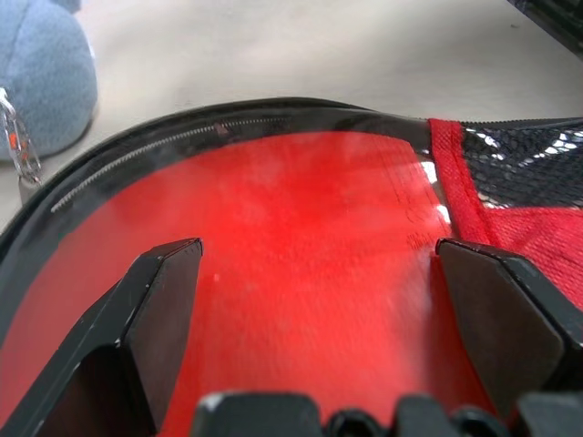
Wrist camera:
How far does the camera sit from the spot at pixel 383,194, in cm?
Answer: The camera is 12.2 centimeters from the spot at pixel 383,194.
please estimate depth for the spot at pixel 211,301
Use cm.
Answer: Its depth is about 10.8 centimeters.
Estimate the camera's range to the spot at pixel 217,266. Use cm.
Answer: 11.5 centimeters, roughly.
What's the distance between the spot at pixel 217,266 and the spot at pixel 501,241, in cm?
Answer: ~8.6 centimeters
